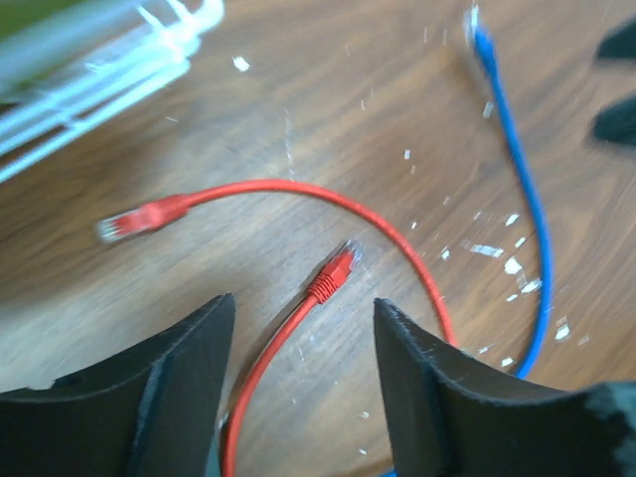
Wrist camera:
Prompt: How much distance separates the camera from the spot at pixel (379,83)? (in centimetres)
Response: About 25.9 cm

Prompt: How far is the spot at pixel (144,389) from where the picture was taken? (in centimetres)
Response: About 7.3 cm

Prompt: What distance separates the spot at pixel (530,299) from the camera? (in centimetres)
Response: About 28.9 cm

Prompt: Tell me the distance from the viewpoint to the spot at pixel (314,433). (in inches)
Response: About 8.9 in

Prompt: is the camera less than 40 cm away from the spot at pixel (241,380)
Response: Yes

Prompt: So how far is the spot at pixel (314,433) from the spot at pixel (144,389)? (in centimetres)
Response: About 17.8 cm

